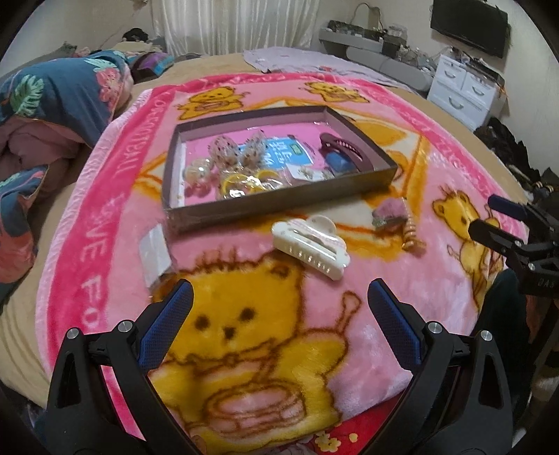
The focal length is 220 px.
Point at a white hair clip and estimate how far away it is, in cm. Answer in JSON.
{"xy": [311, 240], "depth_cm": 19.0}
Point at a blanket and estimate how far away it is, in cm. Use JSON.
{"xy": [280, 352], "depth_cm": 15.1}
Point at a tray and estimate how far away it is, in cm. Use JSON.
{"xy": [305, 122], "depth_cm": 40.8}
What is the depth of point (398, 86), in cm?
80.6
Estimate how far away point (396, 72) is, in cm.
138.7
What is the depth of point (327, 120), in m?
0.407
